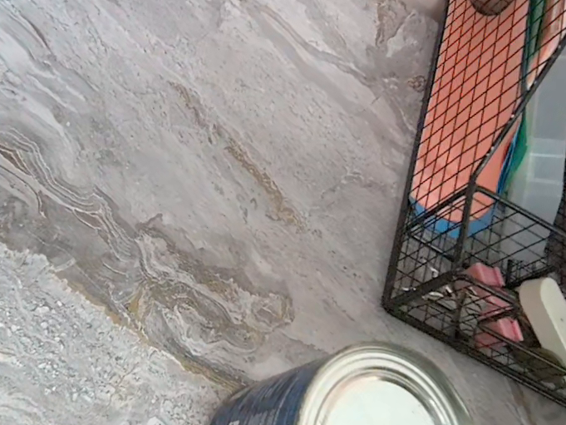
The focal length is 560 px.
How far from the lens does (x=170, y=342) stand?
300 millimetres

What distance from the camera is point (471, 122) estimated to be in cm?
38.6

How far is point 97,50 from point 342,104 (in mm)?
177

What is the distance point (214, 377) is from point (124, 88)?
0.17 meters

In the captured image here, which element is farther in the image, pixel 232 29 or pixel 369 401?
pixel 232 29

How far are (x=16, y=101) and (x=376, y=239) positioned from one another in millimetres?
243

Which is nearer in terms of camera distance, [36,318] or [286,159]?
[36,318]

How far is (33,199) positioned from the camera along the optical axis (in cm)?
29.5

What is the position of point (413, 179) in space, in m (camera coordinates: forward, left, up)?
(0.416, -0.090, 0.020)

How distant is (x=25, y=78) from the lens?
0.32 metres

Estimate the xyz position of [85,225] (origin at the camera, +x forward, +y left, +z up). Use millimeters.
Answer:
(302, 112, -8)

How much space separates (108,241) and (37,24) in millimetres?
135

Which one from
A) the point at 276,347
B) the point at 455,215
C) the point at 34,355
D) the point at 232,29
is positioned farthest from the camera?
the point at 232,29

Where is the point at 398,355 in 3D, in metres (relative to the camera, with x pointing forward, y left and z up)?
(0.233, -0.046, -0.056)

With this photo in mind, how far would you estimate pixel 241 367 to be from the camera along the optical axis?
0.31m

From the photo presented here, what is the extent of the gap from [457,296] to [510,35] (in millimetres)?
164

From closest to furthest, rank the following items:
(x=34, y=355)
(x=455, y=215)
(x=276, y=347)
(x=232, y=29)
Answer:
(x=34, y=355)
(x=276, y=347)
(x=455, y=215)
(x=232, y=29)

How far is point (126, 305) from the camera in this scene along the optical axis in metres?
0.30

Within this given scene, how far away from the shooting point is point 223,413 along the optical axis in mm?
275

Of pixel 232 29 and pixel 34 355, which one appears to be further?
pixel 232 29

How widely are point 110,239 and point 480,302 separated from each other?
22.8 cm

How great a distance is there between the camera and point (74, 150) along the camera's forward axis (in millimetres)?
316

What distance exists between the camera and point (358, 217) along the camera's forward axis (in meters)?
0.39
